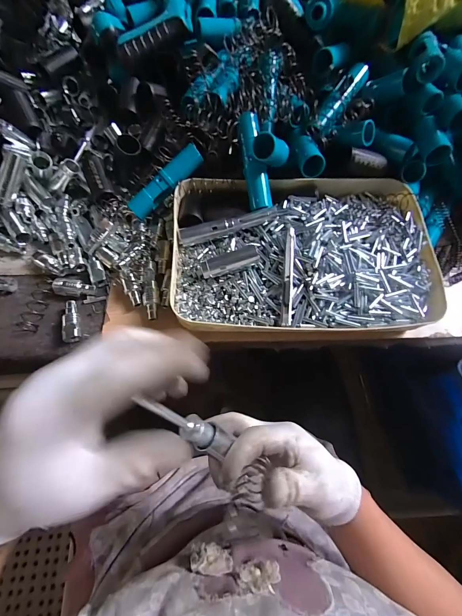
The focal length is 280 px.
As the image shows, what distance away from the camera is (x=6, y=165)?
373mm

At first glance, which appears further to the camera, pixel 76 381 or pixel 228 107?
pixel 228 107

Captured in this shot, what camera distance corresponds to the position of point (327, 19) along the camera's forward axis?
375 mm

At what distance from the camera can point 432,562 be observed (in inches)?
10.65

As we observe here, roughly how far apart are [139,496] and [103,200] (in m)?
0.416

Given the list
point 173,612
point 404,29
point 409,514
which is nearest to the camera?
point 173,612

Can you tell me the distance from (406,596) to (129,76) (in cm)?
68.5

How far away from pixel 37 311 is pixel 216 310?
228mm

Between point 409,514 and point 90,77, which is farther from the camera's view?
point 409,514

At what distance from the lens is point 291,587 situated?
0.676 feet

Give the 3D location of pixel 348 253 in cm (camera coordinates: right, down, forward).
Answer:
(14.1, -6.5, 33.8)

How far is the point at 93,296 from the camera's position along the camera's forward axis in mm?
375

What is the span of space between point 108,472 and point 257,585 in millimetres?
155

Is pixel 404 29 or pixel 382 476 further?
pixel 382 476

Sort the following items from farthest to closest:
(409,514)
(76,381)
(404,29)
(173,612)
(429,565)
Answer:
(409,514) > (404,29) > (429,565) > (173,612) > (76,381)

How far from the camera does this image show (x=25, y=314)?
1.137 feet

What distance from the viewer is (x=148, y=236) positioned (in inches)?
15.69

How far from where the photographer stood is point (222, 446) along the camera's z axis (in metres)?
0.230

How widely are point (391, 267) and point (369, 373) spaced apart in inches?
15.82

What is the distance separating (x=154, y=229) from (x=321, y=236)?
23.1 cm

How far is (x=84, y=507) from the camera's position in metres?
0.142

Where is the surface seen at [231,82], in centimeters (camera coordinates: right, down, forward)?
(0.1, -31.3, 38.9)

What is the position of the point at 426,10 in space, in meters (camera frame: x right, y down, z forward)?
(0.244, -0.372, 0.351)
